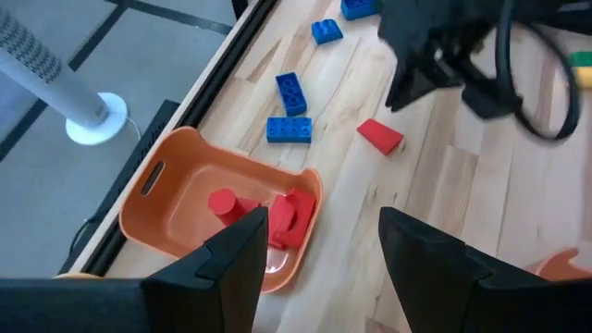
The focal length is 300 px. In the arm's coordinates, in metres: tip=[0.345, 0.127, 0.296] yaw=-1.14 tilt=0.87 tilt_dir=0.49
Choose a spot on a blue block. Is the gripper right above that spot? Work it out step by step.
Blue block: pixel (289, 129)
Going straight down, the gripper lands at: (324, 302)
Offset right in the picture ≈ -0.041 m
Offset up in the picture ≈ 0.222 m
Picture right, in the arm's axes = (cos(yaw), sin(yaw)) = (cos(-1.14), sin(-1.14)) = (0.418, -0.909)
Picture up, in the arm's axes = (-sin(yaw), cos(yaw)) = (0.909, 0.418)
Move = offset right * picture right + offset up * picture up = -0.041 * (0.418, -0.909) + 0.222 * (0.909, 0.418) = (0.185, 0.130) m
Target = tip + move = (0.345, 0.127) + (0.185, 0.130) = (0.530, 0.257) m
Distance to move = sqrt(0.185^2 + 0.130^2) = 0.226 m
Lined up (within 0.02 m)? 0.226 >= 0.02, so no
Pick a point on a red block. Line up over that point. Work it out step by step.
Red block: pixel (383, 137)
Going straight down, the gripper lands at: (324, 302)
Offset right in the picture ≈ 0.093 m
Offset up in the picture ≈ 0.214 m
Picture right, in the arm's axes = (cos(yaw), sin(yaw)) = (cos(-1.14), sin(-1.14)) = (0.418, -0.909)
Picture up, in the arm's axes = (-sin(yaw), cos(yaw)) = (0.909, 0.418)
Move = offset right * picture right + offset up * picture up = 0.093 * (0.418, -0.909) + 0.214 * (0.909, 0.418) = (0.233, 0.005) m
Target = tip + move = (0.345, 0.127) + (0.233, 0.005) = (0.578, 0.132) m
Distance to move = sqrt(0.233^2 + 0.005^2) = 0.233 m
Lined up already (within 0.02 m)? 0.233 >= 0.02, so no
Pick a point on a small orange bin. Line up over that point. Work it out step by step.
Small orange bin: pixel (167, 220)
Going straight down, the gripper lands at: (324, 302)
Offset right in the picture ≈ -0.202 m
Offset up in the picture ≈ 0.097 m
Picture right, in the arm's axes = (cos(yaw), sin(yaw)) = (cos(-1.14), sin(-1.14)) = (0.418, -0.909)
Picture up, in the arm's axes = (-sin(yaw), cos(yaw)) = (0.909, 0.418)
Move = offset right * picture right + offset up * picture up = -0.202 * (0.418, -0.909) + 0.097 * (0.909, 0.418) = (0.004, 0.224) m
Target = tip + move = (0.345, 0.127) + (0.004, 0.224) = (0.349, 0.351) m
Distance to move = sqrt(0.004^2 + 0.224^2) = 0.224 m
Lined up already (within 0.02 m)? 0.224 >= 0.02, so no
